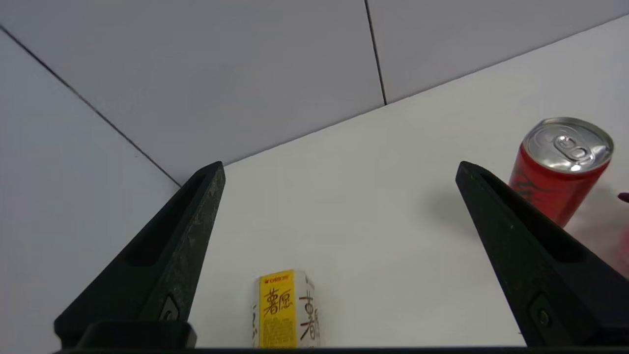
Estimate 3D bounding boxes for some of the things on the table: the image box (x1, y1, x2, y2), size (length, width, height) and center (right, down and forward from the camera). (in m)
yellow snack box: [252, 270, 320, 348], [0.072, 0.061, 0.064], [-0.025, 0.153, 0.346] m

